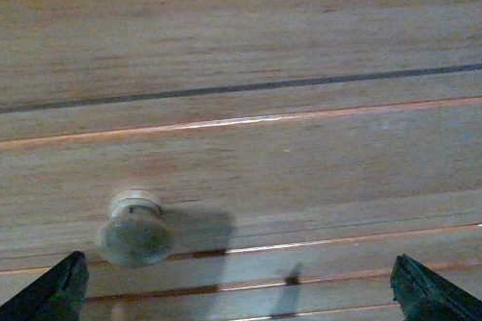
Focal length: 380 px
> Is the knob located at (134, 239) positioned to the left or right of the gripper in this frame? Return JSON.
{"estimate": "left"}
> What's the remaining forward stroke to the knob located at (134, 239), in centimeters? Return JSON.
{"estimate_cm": 1.3}
